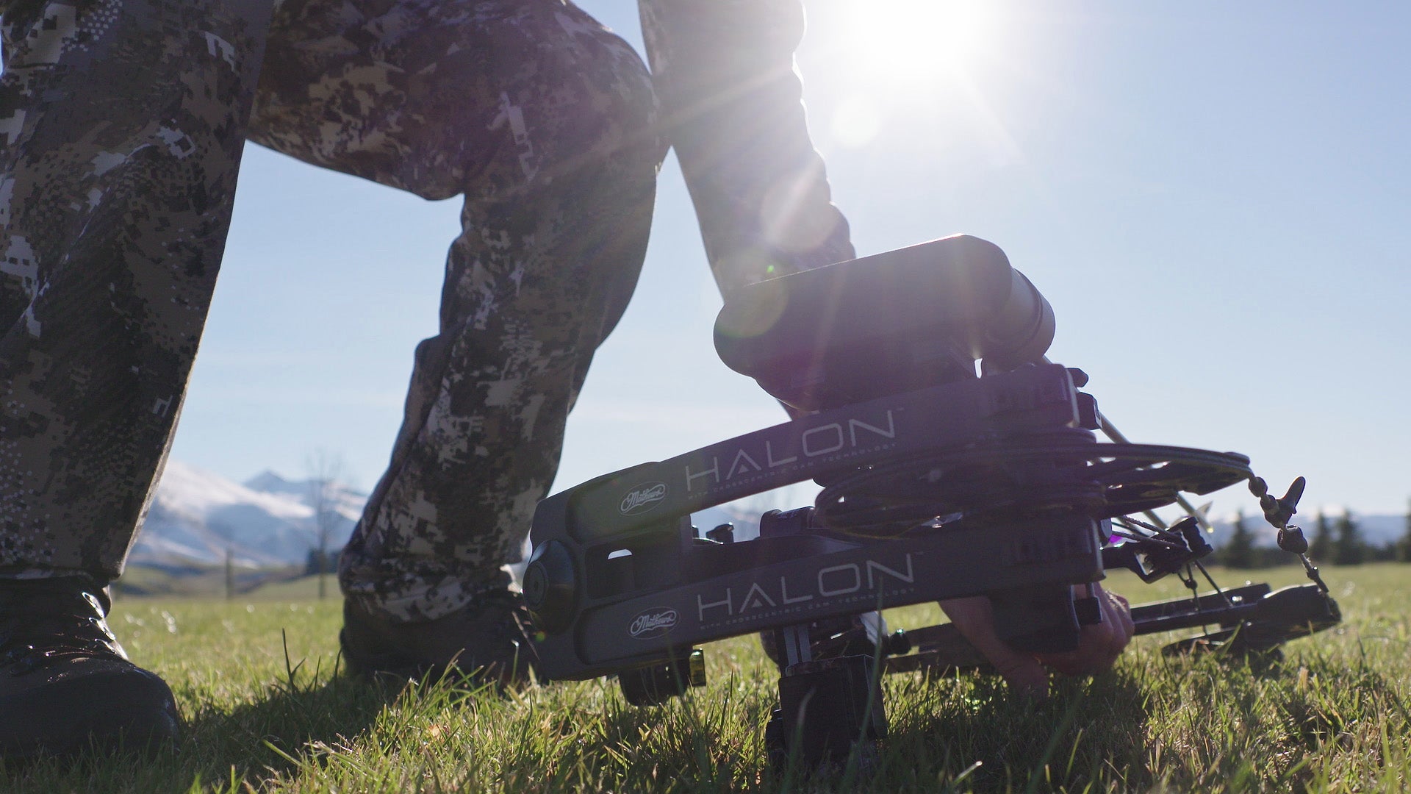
the spot at pixel (64, 190) camera distance = 816 mm
closer one (the hunting boot at (443, 642), the spot at pixel (2, 6)) = the spot at pixel (2, 6)
shallower of the spot at pixel (821, 376) and the spot at pixel (452, 56) = the spot at pixel (821, 376)
